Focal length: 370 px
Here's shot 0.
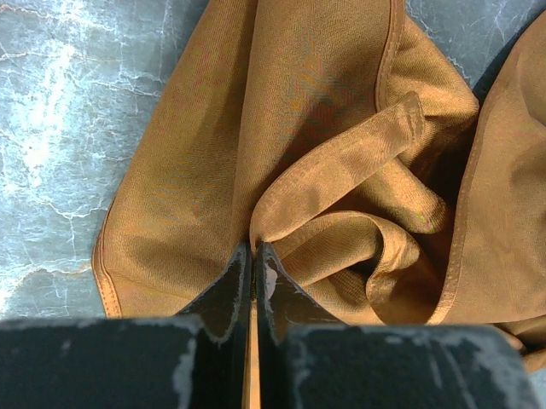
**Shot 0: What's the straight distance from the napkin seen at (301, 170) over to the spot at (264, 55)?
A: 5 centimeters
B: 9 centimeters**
A

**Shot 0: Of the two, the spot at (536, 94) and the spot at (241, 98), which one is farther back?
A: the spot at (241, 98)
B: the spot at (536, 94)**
B

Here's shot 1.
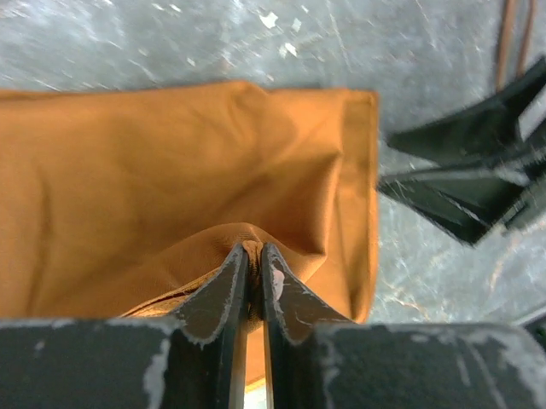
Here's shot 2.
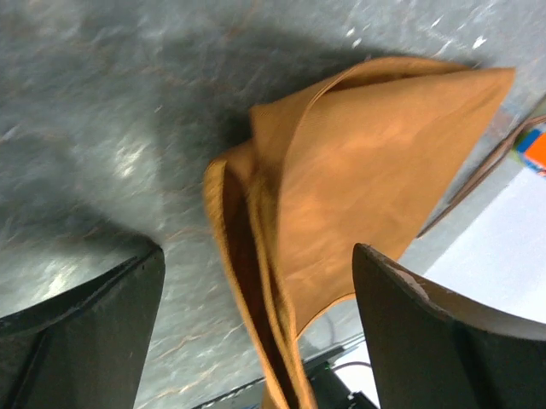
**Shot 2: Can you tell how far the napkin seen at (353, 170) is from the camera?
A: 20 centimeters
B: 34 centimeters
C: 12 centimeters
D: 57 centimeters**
A

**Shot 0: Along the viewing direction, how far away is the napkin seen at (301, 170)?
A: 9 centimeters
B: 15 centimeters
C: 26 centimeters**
B

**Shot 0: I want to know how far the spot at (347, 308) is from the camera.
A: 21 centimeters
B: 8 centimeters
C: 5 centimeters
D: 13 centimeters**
A

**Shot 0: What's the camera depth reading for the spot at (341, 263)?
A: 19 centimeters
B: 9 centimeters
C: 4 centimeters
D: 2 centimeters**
A

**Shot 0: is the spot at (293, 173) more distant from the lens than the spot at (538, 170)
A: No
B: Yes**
A

